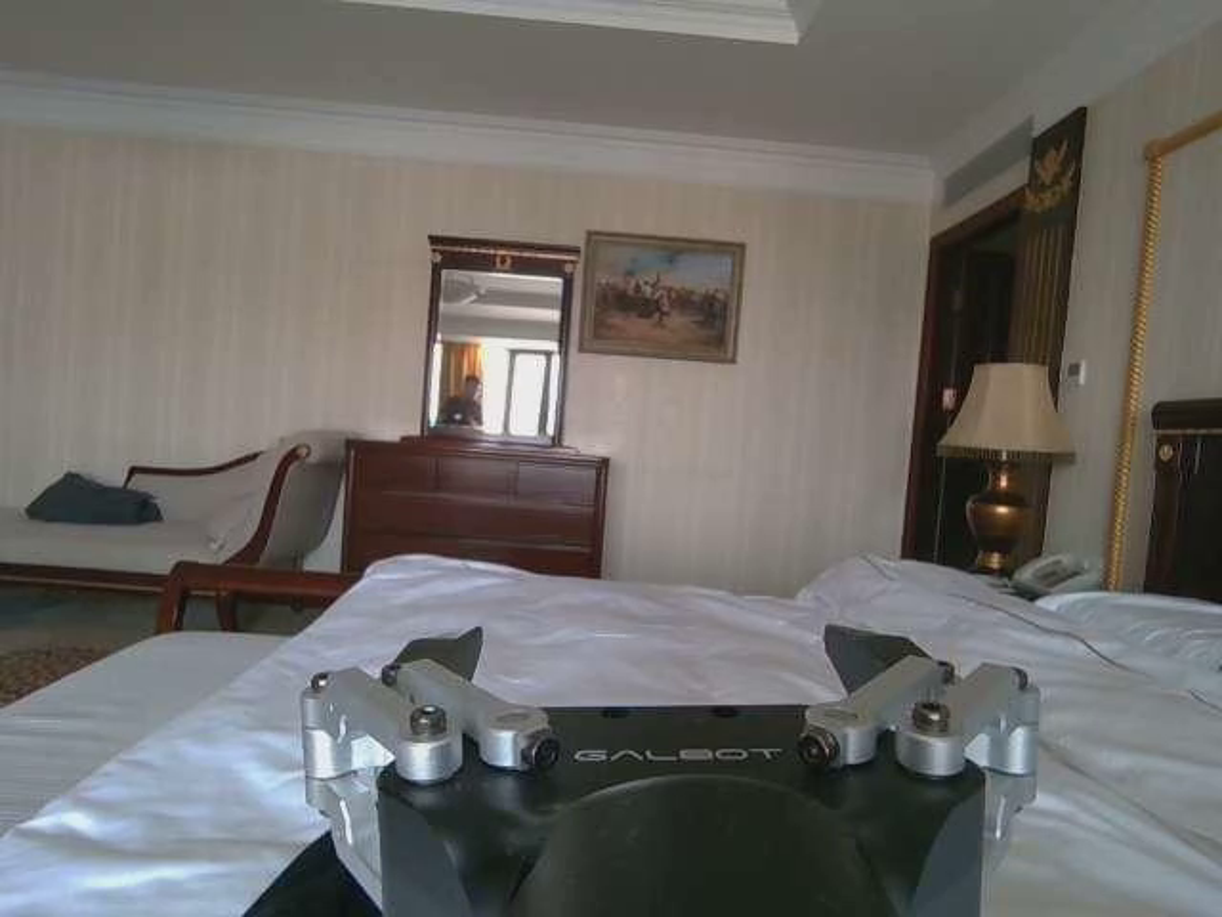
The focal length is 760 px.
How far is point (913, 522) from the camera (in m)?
3.71
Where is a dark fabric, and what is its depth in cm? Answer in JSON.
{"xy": [83, 501], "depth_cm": 332.7}
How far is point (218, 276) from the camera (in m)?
3.64
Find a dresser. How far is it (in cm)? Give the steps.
Location: (524, 507)
Edges: (347, 504), (605, 508)
Apparent size = sqrt((605 - 347)**2 + (508 - 504)**2) = 258 px
Actual size ~ 111.6 cm
Depth = focal length * actual size / apparent size = 760 * 111.6 / 258 = 328.7 cm
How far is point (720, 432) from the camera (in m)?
3.77
